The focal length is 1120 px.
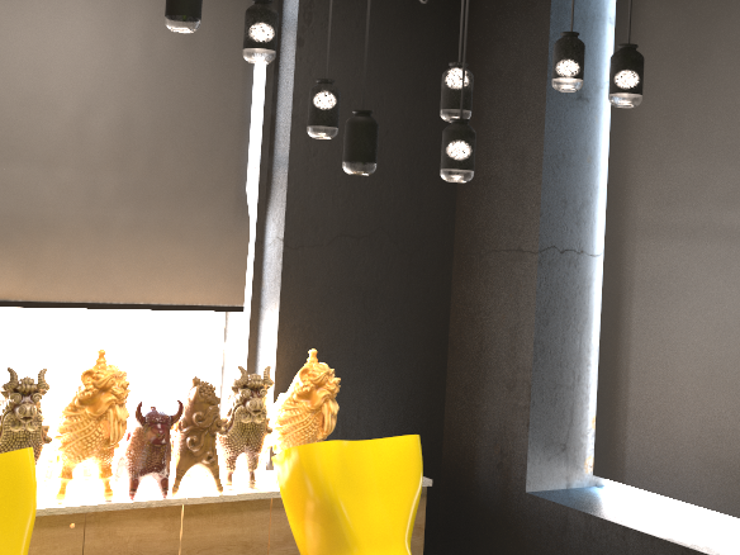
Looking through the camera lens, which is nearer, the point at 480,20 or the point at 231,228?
the point at 231,228

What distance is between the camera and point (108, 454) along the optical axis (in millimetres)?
4823

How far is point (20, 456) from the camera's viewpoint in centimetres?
404

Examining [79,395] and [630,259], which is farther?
[630,259]

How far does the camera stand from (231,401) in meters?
5.25

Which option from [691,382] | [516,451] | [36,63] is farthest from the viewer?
[516,451]

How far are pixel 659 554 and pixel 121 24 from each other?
3.49 metres

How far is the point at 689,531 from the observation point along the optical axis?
208 inches

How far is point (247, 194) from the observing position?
19.6 ft

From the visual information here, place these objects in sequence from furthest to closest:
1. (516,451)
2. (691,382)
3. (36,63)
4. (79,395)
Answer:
(516,451), (691,382), (36,63), (79,395)

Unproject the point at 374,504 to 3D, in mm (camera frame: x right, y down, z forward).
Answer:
(14, 945, 4810)

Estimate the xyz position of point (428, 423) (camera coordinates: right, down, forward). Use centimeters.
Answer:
(32, 80, 634)

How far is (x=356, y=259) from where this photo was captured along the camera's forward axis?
19.7ft

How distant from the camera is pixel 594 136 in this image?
5974mm

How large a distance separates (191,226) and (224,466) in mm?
1221

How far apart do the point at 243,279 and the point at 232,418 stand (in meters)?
0.91

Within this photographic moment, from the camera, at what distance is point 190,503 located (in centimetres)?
506

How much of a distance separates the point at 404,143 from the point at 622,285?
1.37m

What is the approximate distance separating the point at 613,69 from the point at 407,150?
209 cm

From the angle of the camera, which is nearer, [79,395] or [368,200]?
[79,395]

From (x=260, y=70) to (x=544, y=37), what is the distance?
150 cm

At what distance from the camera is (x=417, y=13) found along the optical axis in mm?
6112

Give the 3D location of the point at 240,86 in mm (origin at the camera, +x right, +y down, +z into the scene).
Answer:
(-678, -996, 5774)
